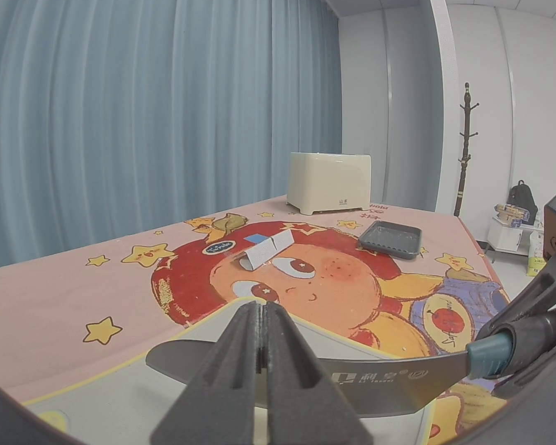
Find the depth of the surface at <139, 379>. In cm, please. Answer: About 11.9cm.
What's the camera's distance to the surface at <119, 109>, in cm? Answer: About 63.2cm.
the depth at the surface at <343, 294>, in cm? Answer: About 24.9cm.
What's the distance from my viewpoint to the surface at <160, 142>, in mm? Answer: About 819mm.
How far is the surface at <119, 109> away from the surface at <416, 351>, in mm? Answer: About 1029mm.
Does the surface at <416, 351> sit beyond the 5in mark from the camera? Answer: Yes.
